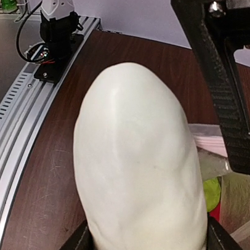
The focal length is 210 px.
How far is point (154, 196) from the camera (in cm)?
6.8
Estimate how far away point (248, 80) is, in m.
0.595
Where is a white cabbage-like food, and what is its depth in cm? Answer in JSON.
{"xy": [139, 168], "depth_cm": 6.7}
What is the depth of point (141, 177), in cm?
6.7
